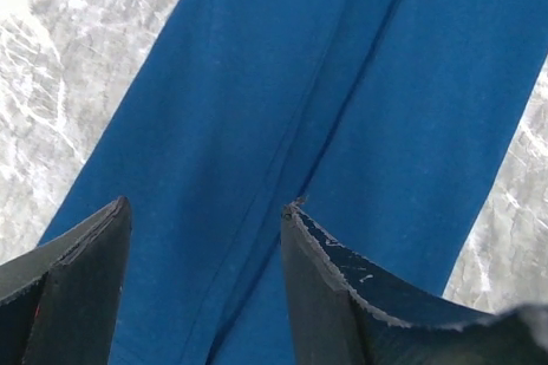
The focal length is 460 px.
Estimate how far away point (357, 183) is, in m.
0.264
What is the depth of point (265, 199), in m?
0.261
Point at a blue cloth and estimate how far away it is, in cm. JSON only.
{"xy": [348, 53], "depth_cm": 27.3}
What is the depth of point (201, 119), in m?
0.265
